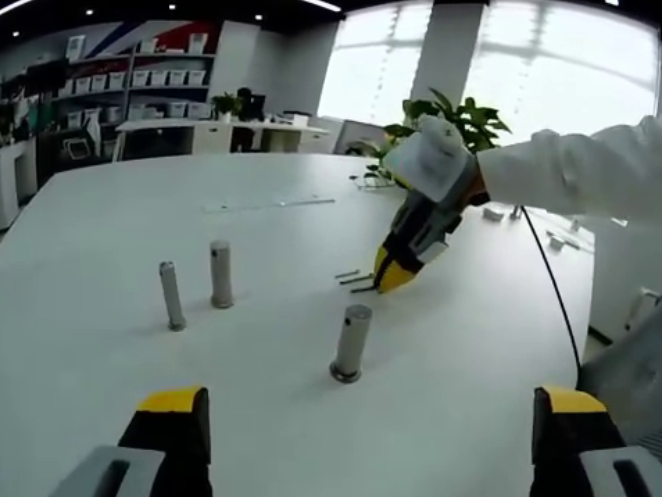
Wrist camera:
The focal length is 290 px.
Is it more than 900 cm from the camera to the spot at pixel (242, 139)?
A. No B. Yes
A.
